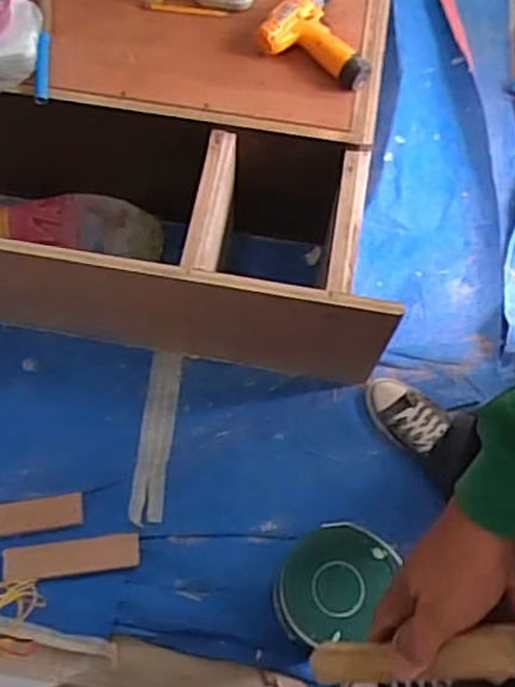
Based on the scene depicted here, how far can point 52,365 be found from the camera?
1321 mm

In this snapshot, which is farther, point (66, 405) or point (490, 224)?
point (490, 224)

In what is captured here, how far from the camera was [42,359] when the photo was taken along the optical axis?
1323mm

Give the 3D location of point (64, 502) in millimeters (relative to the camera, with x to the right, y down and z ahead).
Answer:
(-329, 270, 1223)

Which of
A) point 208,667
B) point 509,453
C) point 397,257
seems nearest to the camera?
point 509,453

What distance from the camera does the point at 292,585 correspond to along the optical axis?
1050mm

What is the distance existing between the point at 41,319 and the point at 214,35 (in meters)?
0.59

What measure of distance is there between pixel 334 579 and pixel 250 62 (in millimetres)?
836

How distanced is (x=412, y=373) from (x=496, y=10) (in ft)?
3.16

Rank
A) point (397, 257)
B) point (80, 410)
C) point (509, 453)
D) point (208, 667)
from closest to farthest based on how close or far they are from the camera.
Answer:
point (509, 453) → point (208, 667) → point (80, 410) → point (397, 257)

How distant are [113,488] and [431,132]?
39.03 inches

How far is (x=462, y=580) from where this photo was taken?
45.1 centimetres

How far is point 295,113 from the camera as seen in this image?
46.37 inches

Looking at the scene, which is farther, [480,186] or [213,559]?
[480,186]

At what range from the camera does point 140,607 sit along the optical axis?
1.18m

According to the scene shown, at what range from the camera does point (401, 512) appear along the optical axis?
1270mm

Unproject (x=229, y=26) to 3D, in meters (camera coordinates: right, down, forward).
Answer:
(-0.048, -0.542, 1.215)

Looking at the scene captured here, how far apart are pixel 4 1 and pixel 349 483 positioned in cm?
97.2

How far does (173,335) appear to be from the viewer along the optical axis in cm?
123.0

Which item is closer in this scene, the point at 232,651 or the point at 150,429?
the point at 232,651

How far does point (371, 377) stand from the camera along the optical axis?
134.4cm

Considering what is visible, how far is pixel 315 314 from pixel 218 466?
1.175ft

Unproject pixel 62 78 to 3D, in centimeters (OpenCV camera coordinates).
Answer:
(-32.1, -43.6, 116.3)
